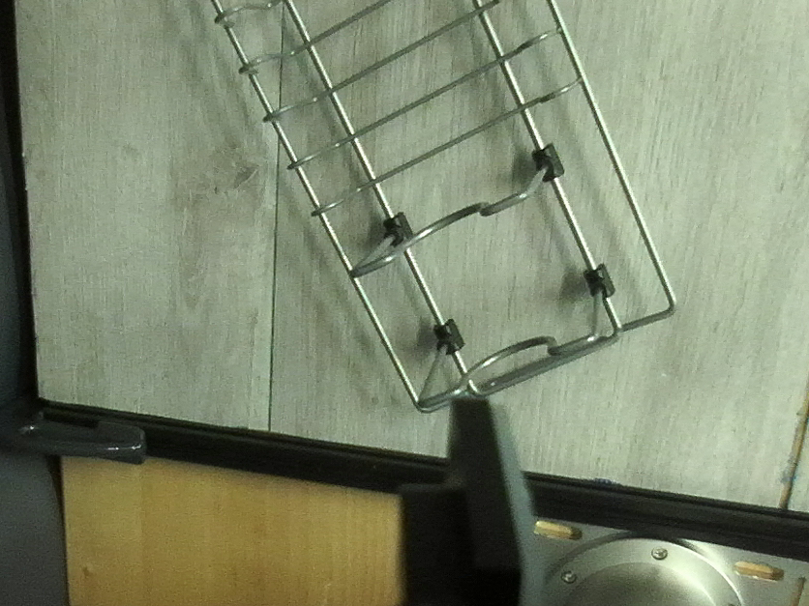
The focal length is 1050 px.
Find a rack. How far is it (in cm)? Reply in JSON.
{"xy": [433, 101], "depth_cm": 56.3}
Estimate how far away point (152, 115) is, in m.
0.598
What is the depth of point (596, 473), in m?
0.619
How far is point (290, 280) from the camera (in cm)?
61.7
